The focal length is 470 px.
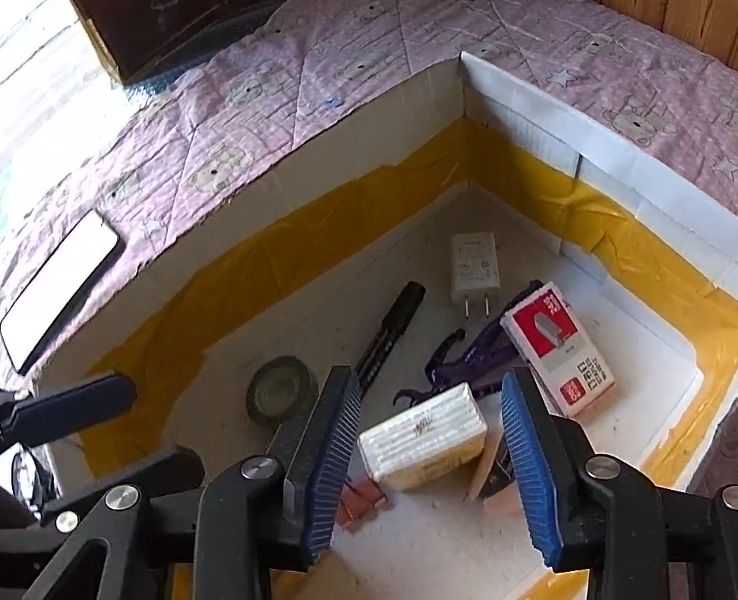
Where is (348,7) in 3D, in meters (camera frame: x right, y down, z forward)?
(-0.036, -0.359, 0.498)

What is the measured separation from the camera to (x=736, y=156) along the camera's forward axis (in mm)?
303

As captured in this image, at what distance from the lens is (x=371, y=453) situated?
0.194 m

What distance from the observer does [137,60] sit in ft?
1.769

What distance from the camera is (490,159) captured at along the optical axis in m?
0.286

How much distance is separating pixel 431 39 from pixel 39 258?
493 millimetres

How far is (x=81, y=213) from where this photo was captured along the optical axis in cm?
43.3

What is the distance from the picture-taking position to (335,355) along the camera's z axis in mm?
298

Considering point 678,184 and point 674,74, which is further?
point 674,74

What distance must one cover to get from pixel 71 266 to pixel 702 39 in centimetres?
71.6

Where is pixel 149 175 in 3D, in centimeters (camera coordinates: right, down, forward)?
(-22.9, -12.2, 43.2)

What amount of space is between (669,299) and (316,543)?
0.235 metres

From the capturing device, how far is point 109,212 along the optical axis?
0.424 metres

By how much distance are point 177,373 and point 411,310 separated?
0.151m

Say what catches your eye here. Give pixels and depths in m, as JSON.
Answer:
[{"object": "pink teddy-print quilt", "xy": [581, 63], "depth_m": 0.384}]

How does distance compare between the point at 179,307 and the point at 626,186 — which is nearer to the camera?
the point at 626,186

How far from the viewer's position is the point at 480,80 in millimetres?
237

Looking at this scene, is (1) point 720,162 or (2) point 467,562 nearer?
(2) point 467,562
